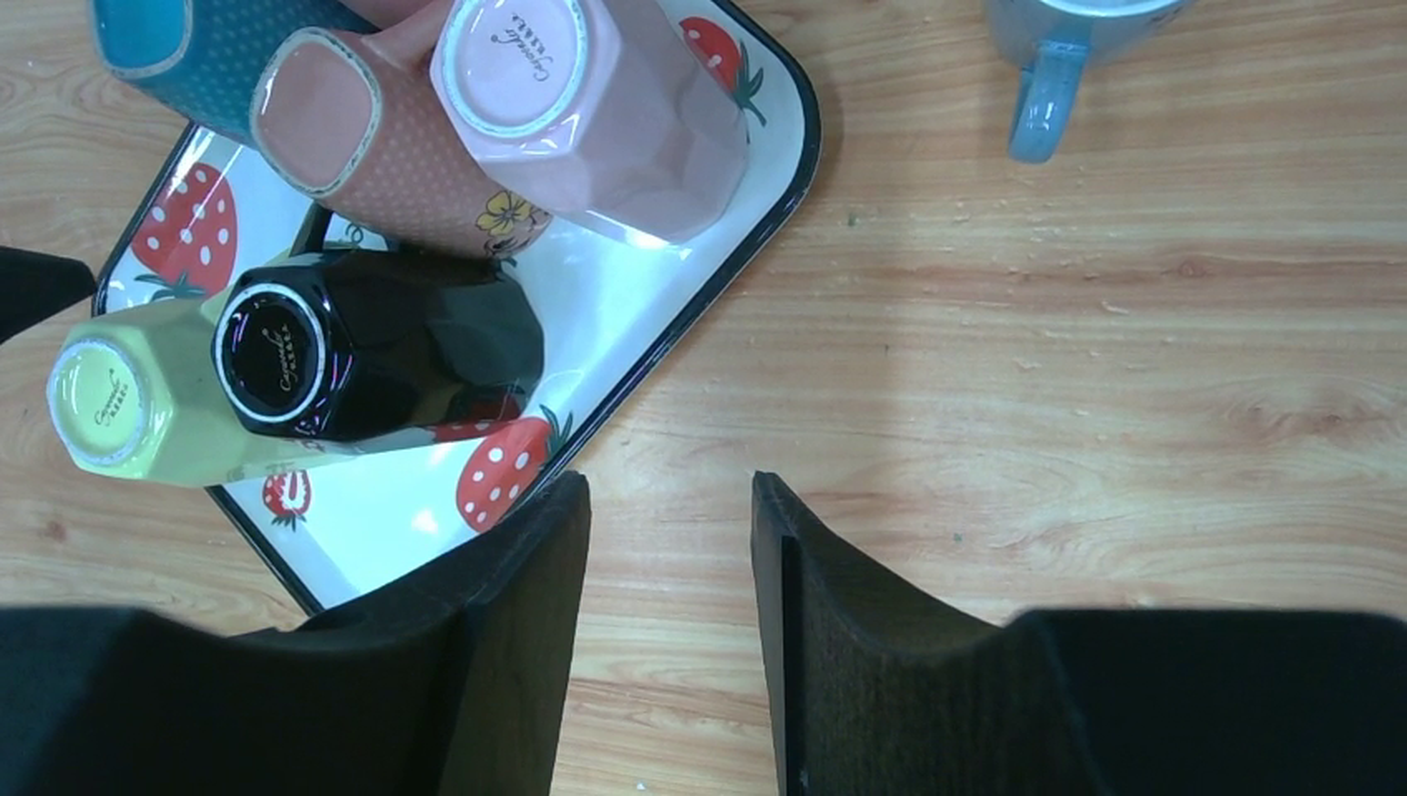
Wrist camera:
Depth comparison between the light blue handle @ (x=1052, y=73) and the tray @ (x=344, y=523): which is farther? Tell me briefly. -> the tray
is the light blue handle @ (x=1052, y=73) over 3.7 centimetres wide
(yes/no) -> no
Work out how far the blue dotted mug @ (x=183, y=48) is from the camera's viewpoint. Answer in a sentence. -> The camera is 24.5 centimetres from the blue dotted mug @ (x=183, y=48).
